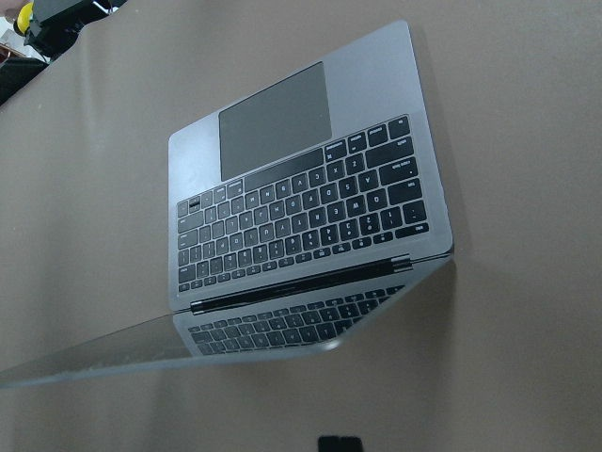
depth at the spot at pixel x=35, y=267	66 centimeters
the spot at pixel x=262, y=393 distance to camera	39 centimeters
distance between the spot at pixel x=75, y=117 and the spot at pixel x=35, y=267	24 centimeters
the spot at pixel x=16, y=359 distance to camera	64 centimeters
